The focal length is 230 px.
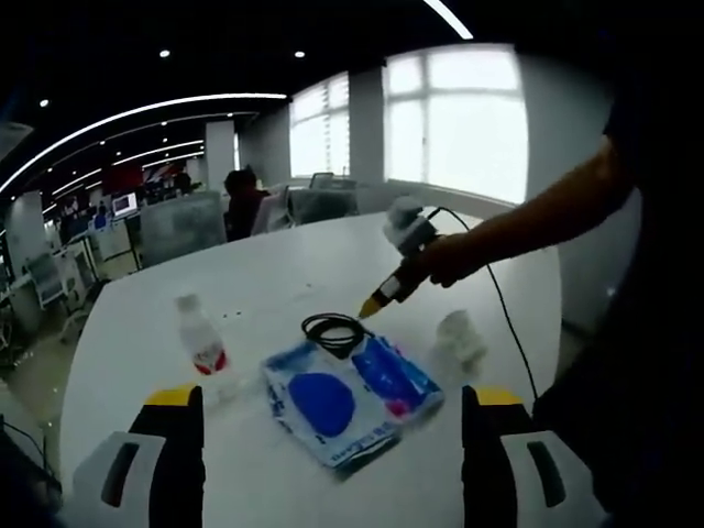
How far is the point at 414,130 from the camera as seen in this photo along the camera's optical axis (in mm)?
2318

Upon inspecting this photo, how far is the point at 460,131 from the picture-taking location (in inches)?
74.01

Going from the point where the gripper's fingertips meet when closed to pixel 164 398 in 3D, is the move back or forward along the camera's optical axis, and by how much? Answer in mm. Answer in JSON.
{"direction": "back", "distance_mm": 57}

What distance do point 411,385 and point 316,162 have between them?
4323 millimetres

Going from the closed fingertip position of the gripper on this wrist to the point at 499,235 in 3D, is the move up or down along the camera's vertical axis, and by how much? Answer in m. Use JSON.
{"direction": "up", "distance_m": 0.104}

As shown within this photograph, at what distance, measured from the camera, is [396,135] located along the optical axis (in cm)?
254.4

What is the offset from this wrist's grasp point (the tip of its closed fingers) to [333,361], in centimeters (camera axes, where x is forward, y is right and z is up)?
(23.4, -1.1, -8.4)

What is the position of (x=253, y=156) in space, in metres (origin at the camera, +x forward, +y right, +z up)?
(5.465, -2.431, 3.318)

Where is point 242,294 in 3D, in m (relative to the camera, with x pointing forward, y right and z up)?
(0.572, -0.261, -0.043)

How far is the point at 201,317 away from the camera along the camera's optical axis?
9.57 inches

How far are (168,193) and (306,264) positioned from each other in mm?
5491

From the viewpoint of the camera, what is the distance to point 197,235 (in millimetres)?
952

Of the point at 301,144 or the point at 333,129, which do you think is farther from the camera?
the point at 301,144

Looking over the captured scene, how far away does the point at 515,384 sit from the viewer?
0.282 meters

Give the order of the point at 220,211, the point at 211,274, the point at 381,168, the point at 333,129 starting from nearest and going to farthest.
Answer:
the point at 211,274 < the point at 220,211 < the point at 381,168 < the point at 333,129

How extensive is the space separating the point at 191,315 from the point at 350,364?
24.4 centimetres

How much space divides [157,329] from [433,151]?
2.821 metres

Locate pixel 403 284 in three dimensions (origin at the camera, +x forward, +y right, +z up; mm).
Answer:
(327, 87, -9)

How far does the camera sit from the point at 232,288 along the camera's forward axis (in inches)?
23.63

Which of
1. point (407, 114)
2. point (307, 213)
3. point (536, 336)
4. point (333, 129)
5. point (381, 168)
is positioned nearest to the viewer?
point (536, 336)

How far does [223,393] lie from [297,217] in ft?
4.929

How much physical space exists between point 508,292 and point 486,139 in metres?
2.061

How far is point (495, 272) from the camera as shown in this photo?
25.94 inches

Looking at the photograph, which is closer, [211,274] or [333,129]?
[211,274]

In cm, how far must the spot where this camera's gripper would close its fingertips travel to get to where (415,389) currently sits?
19.9

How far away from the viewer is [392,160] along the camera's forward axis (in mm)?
2735

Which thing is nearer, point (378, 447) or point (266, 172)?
point (378, 447)
